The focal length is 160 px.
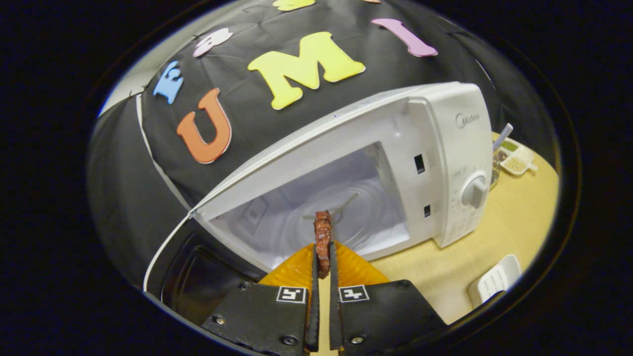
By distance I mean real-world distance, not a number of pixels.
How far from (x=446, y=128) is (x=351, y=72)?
484 millimetres

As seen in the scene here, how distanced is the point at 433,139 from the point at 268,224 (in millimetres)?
382

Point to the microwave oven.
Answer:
(346,163)

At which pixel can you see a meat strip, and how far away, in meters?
[324, 237], 0.139 meters

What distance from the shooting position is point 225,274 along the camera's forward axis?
0.186 metres

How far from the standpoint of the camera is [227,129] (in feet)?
1.640

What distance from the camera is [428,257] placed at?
0.189m

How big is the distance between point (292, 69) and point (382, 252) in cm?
62.9

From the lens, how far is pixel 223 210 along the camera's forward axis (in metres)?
0.199

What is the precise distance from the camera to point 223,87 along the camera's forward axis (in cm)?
41.7

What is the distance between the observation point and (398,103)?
0.112 m

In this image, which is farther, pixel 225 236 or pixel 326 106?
pixel 326 106

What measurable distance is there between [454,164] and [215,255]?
34.1 centimetres

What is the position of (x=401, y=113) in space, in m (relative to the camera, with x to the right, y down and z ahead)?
(0.074, -0.068, 0.116)

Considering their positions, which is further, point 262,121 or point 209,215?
point 262,121

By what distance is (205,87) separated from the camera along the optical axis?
0.399 meters

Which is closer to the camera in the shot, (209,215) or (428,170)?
(428,170)

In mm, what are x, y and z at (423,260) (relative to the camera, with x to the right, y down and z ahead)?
(174, 149, 191)

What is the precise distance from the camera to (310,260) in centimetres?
10.9
